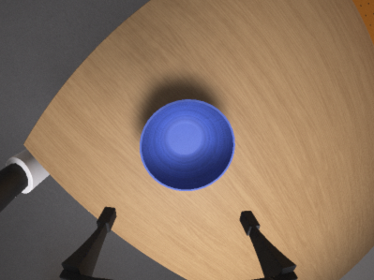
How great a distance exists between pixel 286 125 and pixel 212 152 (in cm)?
16.4

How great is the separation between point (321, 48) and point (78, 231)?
1.75 metres

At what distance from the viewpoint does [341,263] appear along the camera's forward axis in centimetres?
58.2

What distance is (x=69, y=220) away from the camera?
118.4 cm

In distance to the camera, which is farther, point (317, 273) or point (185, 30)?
point (317, 273)

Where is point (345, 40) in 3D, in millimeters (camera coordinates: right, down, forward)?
(394, -245, 304)

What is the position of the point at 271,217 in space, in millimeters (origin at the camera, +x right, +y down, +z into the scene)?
(208, 182, 401)

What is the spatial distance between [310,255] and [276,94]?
1.935 ft

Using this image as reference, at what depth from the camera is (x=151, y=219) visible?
0.37 meters

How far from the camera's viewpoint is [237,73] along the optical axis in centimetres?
30.7

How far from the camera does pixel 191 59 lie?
0.29 m

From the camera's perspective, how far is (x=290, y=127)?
345 mm

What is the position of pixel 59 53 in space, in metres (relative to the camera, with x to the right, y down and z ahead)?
(-0.757, -0.541, 0.878)

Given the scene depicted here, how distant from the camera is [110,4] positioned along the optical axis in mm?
842

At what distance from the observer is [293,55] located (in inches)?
12.05

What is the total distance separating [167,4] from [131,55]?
111mm

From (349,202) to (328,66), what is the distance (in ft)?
1.46

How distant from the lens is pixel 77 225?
120.2 cm

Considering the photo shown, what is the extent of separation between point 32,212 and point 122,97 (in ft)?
5.30
